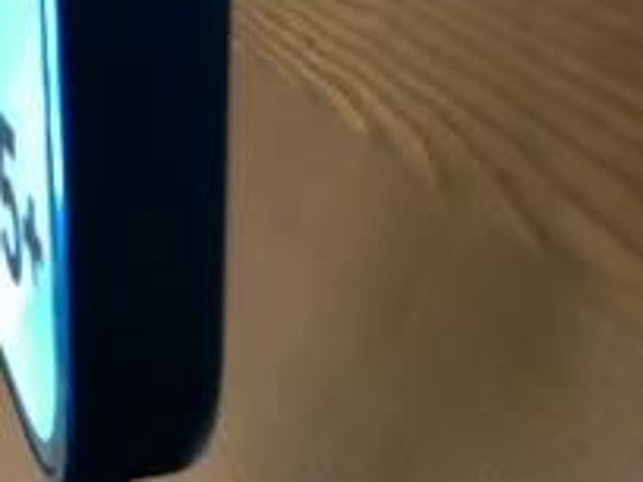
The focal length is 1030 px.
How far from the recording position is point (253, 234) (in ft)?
1.889

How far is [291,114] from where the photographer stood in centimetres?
58.9

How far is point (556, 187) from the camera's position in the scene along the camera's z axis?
42.2cm

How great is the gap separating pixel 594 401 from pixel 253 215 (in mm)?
251

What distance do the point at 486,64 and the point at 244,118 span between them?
19.3 cm

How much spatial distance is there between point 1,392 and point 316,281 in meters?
0.379

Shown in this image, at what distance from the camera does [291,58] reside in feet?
2.005

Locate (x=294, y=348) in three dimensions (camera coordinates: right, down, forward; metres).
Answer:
(-0.015, 0.052, 0.513)

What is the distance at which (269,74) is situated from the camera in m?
0.624

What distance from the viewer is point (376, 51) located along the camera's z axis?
54.6cm

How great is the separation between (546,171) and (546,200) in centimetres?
1.2

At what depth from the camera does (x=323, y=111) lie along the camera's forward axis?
0.564 m

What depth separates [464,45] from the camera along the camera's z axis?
19.38 inches

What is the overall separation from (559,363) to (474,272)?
0.061m

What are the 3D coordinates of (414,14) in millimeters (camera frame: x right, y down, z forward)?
(43, -113, 531)

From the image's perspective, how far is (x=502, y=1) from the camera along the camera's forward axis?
48.4 centimetres

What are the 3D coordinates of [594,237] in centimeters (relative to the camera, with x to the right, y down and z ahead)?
(9.4, -0.1, 40.1)
